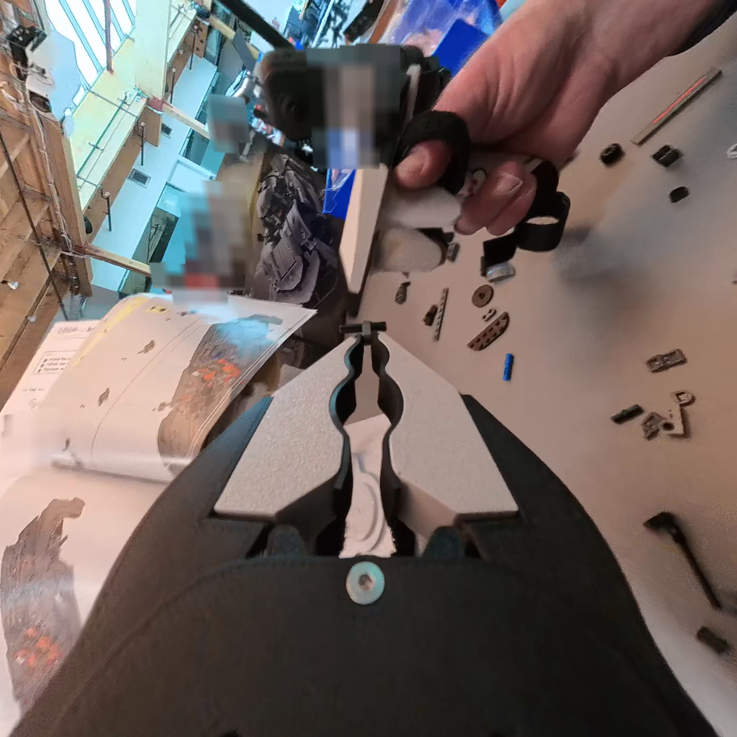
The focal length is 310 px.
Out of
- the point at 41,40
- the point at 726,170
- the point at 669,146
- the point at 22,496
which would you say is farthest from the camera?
the point at 41,40

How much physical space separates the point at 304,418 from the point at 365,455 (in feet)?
1.08

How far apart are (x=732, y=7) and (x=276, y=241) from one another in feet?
1.66

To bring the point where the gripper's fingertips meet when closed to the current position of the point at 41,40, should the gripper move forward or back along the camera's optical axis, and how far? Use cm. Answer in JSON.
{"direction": "forward", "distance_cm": 277.8}

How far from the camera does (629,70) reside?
0.561 feet

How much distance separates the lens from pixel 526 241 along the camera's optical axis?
22.2cm

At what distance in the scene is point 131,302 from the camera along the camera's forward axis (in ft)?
1.19

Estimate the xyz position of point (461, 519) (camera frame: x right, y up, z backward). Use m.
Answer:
(0.019, -0.030, -0.062)

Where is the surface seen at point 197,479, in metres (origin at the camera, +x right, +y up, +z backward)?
(-0.039, -0.025, -0.070)

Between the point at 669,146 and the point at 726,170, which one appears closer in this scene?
the point at 726,170

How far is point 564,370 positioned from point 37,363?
1.778 feet

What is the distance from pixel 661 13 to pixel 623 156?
0.322 ft

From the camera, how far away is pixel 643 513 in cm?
17.5

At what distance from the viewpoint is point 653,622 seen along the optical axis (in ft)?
0.53

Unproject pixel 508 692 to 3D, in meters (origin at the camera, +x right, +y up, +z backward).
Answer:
(0.018, -0.041, -0.039)

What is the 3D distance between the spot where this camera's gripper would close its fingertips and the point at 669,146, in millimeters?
249

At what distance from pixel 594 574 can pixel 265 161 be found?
2.279 ft

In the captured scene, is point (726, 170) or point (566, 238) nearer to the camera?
point (726, 170)

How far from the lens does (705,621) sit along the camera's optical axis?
0.482ft

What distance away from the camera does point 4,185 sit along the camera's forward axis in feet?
13.48

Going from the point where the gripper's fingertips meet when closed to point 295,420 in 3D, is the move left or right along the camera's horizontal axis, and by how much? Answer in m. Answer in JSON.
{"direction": "left", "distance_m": 0.020}

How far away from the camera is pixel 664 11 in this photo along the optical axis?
15.4 cm

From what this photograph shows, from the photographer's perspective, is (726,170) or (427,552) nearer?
(427,552)

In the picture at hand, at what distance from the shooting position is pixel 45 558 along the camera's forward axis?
22.6cm

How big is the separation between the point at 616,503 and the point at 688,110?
10.54 inches

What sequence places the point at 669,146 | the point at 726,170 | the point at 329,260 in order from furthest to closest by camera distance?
the point at 329,260 → the point at 669,146 → the point at 726,170

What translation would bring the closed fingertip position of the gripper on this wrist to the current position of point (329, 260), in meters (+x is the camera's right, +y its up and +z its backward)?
(-0.075, 0.191, -0.441)
